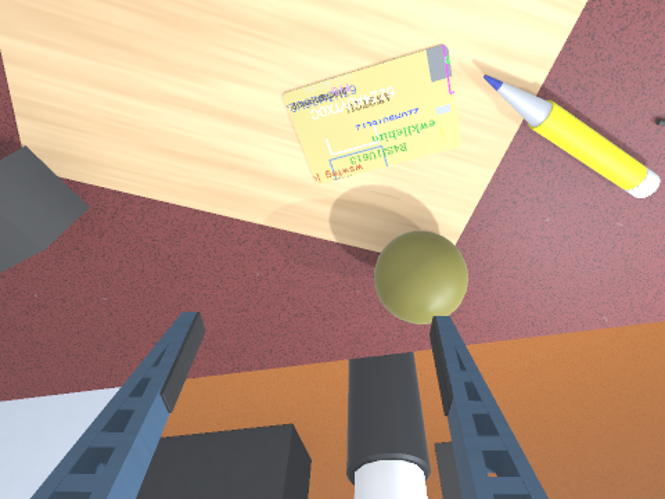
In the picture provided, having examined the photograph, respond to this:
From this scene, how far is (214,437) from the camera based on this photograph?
2.124 m

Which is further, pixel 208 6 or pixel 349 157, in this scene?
pixel 349 157

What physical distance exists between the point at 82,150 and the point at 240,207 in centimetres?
8.9

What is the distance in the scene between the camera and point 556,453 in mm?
2191

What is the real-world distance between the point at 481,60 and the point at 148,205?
0.680 ft

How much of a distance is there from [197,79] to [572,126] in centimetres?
19.2

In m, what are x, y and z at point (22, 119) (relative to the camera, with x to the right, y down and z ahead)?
(-0.164, -0.069, 0.224)

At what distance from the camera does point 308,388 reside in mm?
1894

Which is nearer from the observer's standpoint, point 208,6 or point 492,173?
point 208,6

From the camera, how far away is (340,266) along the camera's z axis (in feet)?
0.897

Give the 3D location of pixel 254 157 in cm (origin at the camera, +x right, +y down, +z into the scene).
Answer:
(-4.4, -5.2, 22.8)

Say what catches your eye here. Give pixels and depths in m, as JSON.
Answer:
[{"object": "marker", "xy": [579, 140], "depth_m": 0.194}, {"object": "ball", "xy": [420, 276], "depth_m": 0.210}, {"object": "card", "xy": [377, 115], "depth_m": 0.209}, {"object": "block", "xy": [3, 212], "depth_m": 0.208}]

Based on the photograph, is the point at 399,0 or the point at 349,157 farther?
the point at 349,157

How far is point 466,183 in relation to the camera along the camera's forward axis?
23.0 centimetres

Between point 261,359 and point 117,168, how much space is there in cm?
18.3

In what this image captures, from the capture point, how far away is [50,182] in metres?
0.237

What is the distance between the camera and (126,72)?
20.5 centimetres

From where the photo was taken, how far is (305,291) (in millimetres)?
289
